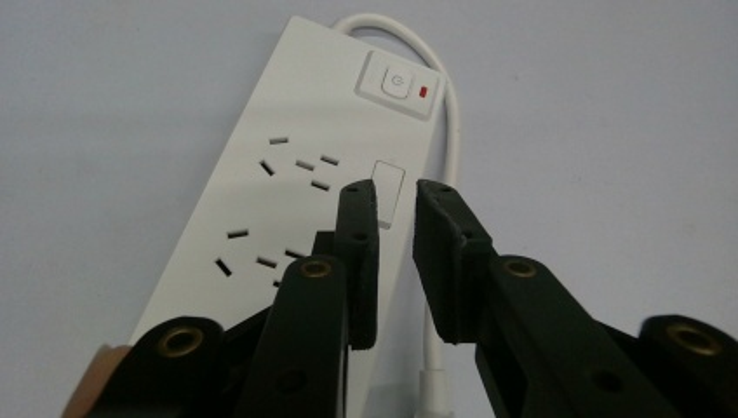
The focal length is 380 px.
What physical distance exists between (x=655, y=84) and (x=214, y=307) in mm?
315

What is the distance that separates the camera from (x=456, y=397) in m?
0.168

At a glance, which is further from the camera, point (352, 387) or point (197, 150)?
point (197, 150)

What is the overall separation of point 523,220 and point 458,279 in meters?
0.141

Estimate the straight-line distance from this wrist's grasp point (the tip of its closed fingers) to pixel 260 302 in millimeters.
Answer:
66

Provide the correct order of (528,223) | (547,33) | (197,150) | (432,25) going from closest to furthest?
(197,150)
(528,223)
(432,25)
(547,33)

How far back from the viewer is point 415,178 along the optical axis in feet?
0.561

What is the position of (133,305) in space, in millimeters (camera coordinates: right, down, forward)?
(-95, 39, 152)

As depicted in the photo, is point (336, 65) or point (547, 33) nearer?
point (336, 65)

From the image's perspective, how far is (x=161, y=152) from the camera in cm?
17.5

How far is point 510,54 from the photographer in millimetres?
244

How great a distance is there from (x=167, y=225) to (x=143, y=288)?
2.8 centimetres

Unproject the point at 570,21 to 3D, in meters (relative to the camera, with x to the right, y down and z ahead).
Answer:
(0.143, -0.134, 0.268)

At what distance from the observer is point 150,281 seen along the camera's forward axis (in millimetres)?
156

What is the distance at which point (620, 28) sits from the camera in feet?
0.910

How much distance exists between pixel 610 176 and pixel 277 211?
0.200 metres

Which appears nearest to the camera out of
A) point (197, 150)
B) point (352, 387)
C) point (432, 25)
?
point (352, 387)

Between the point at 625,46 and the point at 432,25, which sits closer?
the point at 432,25

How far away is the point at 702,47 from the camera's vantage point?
291 millimetres

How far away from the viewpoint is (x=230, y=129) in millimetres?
186

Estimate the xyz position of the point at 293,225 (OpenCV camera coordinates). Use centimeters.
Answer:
(-3.0, 0.6, 15.2)

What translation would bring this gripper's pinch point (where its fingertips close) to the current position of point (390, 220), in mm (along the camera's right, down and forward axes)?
(-1, 3, 47)

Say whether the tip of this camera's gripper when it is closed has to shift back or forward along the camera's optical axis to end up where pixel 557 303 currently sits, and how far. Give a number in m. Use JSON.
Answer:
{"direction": "back", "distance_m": 0.047}

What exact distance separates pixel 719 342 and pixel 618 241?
0.177 meters

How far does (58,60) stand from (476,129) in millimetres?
215

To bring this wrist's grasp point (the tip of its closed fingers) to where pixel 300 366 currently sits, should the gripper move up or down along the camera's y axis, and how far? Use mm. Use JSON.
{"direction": "down", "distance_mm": 20}

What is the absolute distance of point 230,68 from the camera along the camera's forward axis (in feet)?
0.646
